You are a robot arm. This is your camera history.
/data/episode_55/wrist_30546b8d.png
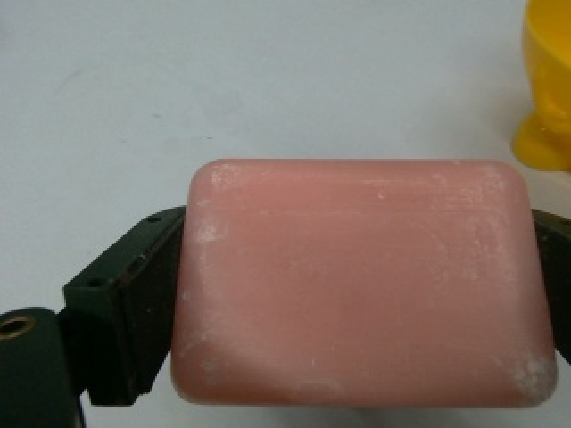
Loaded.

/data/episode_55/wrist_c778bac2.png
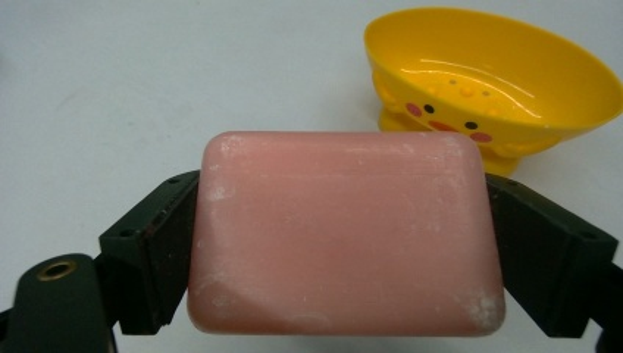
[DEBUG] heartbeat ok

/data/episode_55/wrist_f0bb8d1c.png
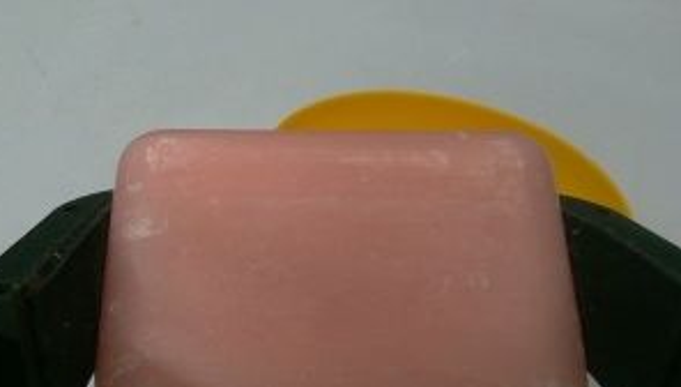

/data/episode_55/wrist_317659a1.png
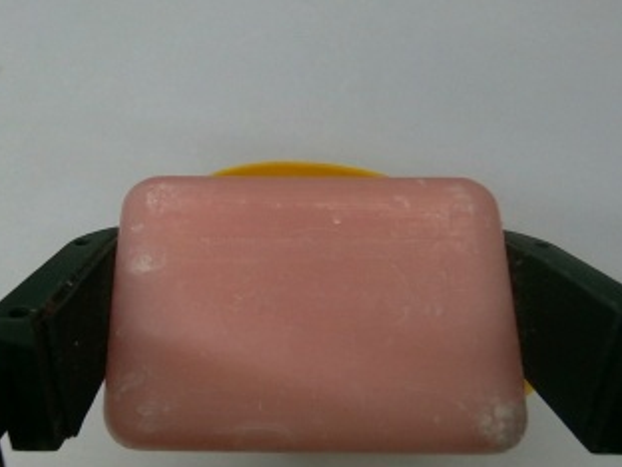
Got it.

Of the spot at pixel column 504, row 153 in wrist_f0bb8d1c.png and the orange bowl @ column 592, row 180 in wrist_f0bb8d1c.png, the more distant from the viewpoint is the orange bowl @ column 592, row 180 in wrist_f0bb8d1c.png.
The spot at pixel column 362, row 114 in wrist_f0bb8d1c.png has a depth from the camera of 20.9 cm.
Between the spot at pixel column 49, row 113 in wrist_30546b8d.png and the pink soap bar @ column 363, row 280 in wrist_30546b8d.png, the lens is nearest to the pink soap bar @ column 363, row 280 in wrist_30546b8d.png.
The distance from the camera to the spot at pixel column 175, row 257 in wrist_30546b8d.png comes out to 8.6 cm.
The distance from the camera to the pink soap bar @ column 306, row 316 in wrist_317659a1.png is 7.8 cm.
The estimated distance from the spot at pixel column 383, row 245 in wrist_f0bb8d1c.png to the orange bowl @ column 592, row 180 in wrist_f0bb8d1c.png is 13.1 cm.
